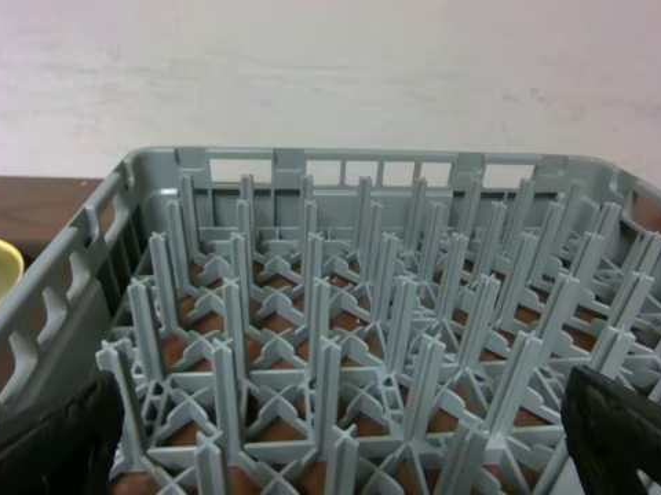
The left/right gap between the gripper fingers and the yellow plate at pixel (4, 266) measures 28.8 cm to the left.
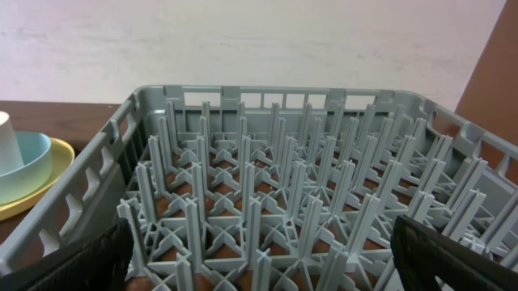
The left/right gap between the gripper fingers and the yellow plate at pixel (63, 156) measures 28.7 cm to the left.
